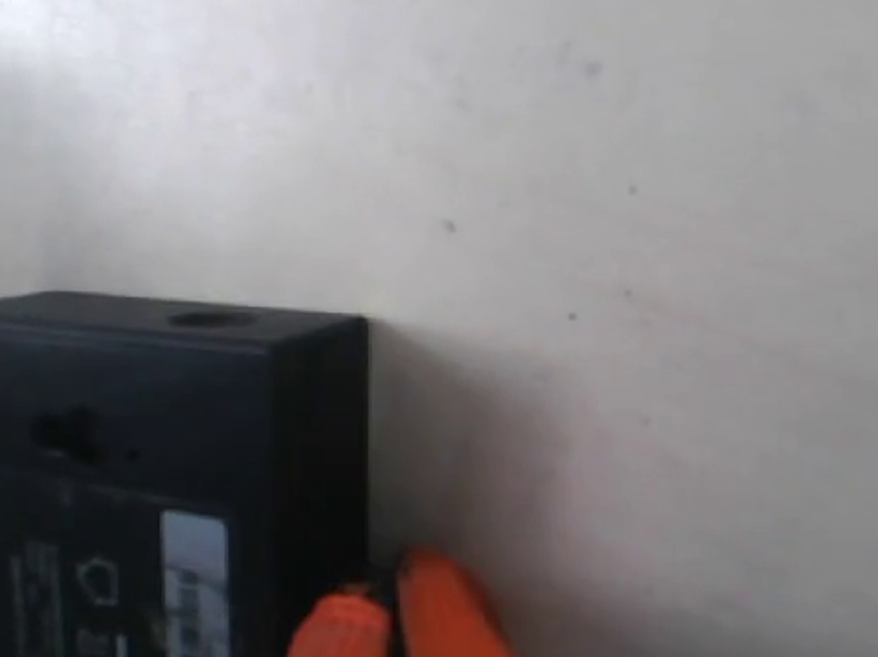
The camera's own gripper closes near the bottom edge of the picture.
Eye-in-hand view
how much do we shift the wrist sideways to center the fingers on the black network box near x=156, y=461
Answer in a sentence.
The horizontal offset in the image from the tool tip to the black network box near x=156, y=461 is 0.029 meters left.
